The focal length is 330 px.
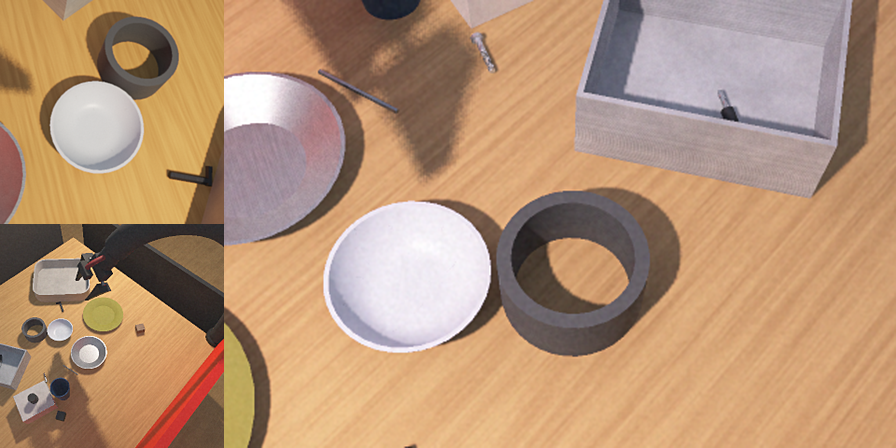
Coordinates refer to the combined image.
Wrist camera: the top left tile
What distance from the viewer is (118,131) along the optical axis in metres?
0.397

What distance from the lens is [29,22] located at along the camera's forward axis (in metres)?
0.419

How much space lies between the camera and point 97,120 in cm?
39.6

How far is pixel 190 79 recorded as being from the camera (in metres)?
0.449
